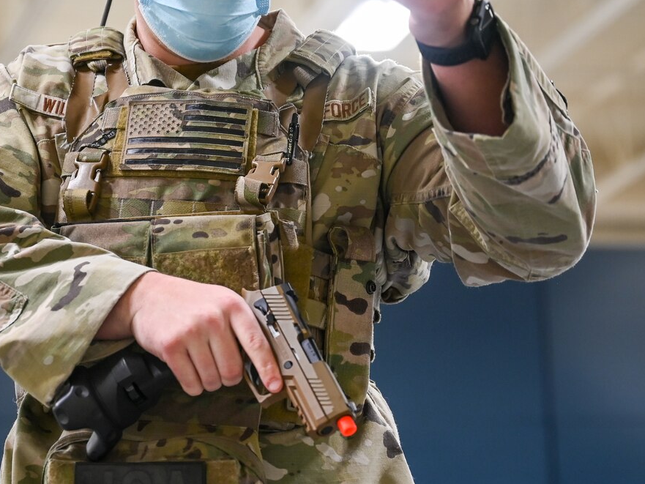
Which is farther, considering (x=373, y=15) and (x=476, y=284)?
(x=373, y=15)

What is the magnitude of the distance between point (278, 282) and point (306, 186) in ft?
0.37

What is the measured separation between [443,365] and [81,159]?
5.53m

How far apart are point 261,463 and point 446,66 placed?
420mm

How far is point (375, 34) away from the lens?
690 centimetres

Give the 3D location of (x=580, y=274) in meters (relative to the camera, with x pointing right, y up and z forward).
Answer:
(1.17, -0.14, 7.09)

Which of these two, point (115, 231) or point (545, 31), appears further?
point (545, 31)

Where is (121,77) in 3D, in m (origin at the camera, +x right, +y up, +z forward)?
(-0.20, 0.17, 1.53)

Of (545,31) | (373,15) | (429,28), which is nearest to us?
(429,28)

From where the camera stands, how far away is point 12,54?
10729 millimetres

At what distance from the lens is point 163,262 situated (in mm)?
1391

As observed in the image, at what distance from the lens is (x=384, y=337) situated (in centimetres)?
670

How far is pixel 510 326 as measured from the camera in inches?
276

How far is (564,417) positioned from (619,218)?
969 cm

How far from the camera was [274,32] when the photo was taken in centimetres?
155

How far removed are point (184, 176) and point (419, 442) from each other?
5450 millimetres

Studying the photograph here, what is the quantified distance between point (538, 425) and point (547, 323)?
0.46 metres

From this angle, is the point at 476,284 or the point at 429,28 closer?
the point at 429,28

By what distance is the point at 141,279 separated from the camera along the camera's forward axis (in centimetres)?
127

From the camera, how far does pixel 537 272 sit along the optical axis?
1376mm

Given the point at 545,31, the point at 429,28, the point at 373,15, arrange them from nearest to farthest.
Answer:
the point at 429,28 < the point at 373,15 < the point at 545,31

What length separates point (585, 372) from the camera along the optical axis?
711cm

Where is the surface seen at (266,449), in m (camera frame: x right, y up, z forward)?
(-0.05, -0.19, 1.42)
